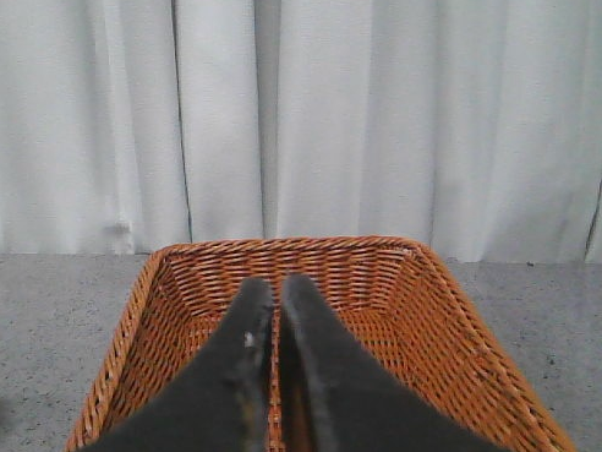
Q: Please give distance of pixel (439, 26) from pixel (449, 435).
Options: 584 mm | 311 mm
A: 584 mm
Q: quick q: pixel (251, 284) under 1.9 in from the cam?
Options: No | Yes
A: No
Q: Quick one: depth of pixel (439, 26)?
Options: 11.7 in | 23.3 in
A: 23.3 in
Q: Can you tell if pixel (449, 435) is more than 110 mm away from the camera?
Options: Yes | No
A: No
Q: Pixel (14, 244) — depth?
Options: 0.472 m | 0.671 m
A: 0.671 m
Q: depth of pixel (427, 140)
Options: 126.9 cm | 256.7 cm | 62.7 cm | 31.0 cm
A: 62.7 cm
